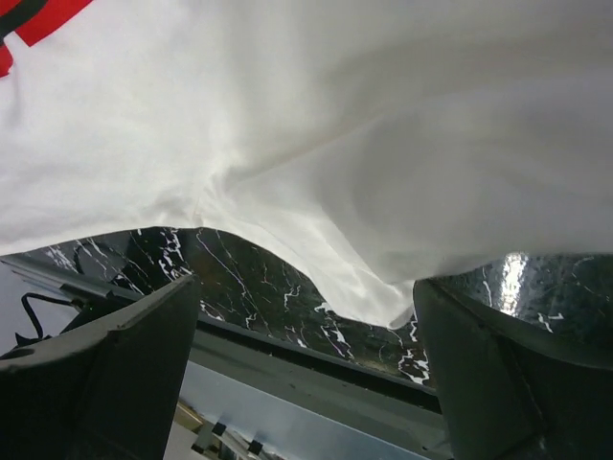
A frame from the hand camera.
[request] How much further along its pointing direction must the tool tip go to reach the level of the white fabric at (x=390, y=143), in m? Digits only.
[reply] 0.043
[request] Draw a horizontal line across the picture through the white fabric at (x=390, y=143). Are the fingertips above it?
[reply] no
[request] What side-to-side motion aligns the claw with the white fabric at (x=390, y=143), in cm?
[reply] right: 3.4
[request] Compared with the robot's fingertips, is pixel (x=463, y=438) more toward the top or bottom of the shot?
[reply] bottom
